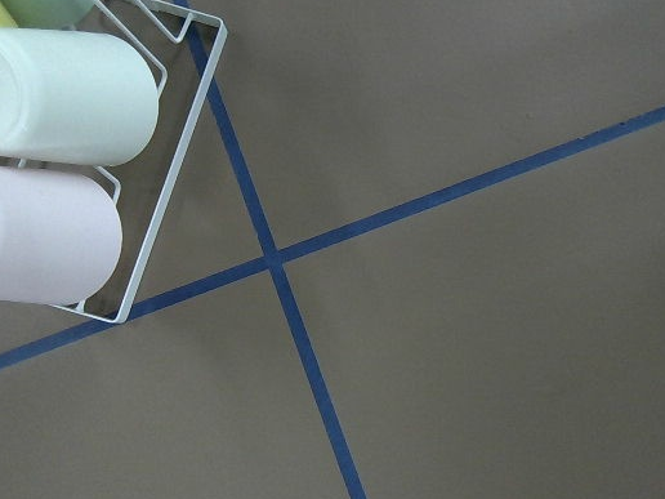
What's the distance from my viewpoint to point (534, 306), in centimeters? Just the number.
40.3

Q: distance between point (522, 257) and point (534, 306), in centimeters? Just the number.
3.4

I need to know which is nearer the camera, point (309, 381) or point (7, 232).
point (7, 232)

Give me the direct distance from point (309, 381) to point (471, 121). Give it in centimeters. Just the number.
21.4

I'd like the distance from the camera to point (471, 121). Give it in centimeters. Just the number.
42.5

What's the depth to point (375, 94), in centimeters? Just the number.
43.2

